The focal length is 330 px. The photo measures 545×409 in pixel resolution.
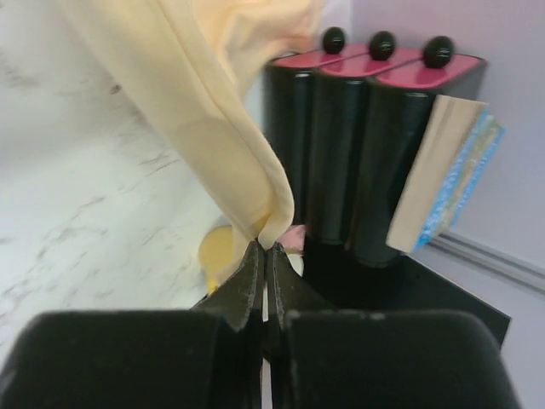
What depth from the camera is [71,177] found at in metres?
0.252

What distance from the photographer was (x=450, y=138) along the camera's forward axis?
256mm

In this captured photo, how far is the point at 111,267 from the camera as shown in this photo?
1.014ft

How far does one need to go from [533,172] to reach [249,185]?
41.3 cm

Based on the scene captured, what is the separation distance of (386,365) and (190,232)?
35.4 centimetres

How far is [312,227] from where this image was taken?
0.405 meters

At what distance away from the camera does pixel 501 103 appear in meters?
0.384

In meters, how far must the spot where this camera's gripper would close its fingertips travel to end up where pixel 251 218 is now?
0.016

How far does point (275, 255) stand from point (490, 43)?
15.27 inches

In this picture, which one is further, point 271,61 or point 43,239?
point 271,61

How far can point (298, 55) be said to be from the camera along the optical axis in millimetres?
378

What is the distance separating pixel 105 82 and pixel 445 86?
27.1 cm

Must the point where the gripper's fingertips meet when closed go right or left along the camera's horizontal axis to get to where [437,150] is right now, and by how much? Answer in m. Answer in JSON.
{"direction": "right", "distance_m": 0.134}

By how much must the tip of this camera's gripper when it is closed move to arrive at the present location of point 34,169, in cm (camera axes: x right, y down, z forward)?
(-16.4, -4.6, 8.2)

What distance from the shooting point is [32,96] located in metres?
0.215

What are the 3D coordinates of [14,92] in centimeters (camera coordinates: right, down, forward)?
(-16.1, -7.1, 20.7)

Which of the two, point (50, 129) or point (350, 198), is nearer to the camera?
point (50, 129)

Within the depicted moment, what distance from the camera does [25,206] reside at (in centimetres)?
23.5

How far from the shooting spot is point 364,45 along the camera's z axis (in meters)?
0.427

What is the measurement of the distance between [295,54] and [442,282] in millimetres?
352

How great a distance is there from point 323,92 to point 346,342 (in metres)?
0.308

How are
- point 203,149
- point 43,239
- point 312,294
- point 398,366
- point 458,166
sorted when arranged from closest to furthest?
point 398,366 → point 312,294 → point 203,149 → point 43,239 → point 458,166

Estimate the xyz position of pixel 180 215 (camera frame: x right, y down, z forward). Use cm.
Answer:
(-9.5, 1.1, 35.0)

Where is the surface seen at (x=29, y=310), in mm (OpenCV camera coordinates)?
(-194, 85, 264)

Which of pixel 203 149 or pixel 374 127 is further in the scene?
pixel 374 127

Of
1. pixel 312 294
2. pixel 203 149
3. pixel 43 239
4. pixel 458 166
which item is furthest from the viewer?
pixel 458 166

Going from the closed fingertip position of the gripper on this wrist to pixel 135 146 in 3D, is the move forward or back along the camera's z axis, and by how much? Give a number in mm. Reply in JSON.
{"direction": "forward", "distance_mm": 133}
